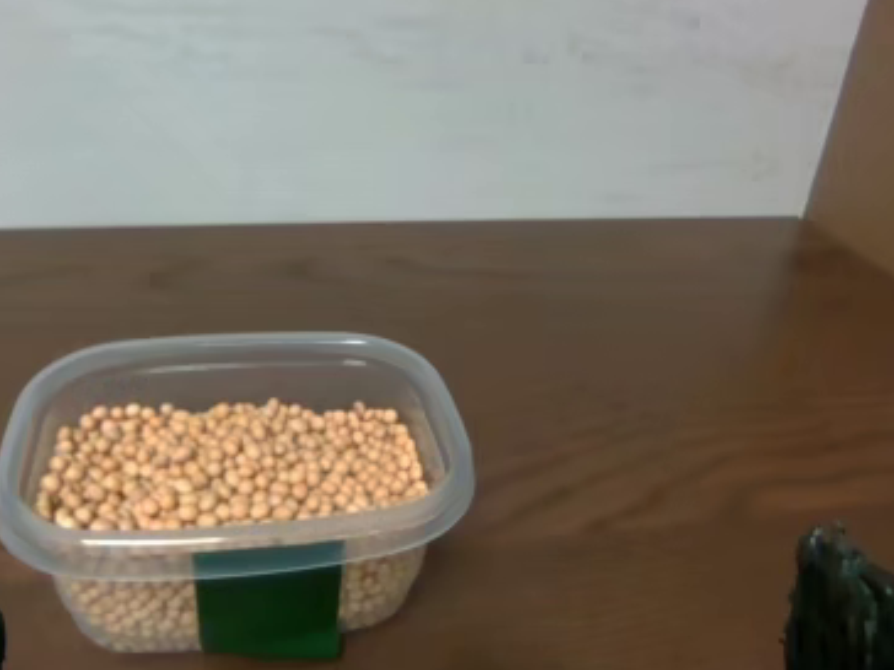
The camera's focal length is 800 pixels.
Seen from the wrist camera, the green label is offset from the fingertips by 3.7 centimeters to the left.
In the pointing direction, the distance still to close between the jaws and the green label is 12.9 centimeters.
